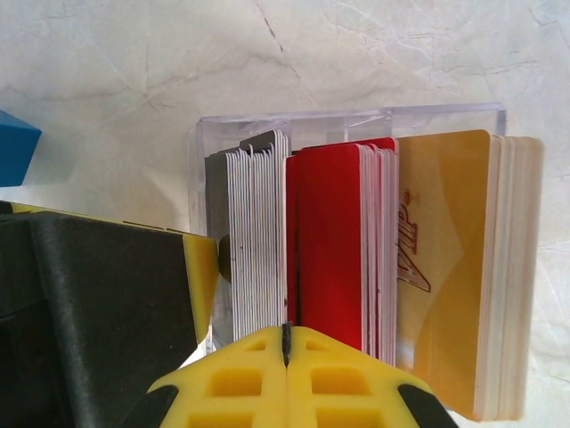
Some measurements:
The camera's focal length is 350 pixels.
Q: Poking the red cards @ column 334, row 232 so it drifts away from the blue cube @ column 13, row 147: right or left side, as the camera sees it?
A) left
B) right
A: A
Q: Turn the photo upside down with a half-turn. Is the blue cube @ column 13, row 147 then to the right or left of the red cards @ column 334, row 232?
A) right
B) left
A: A
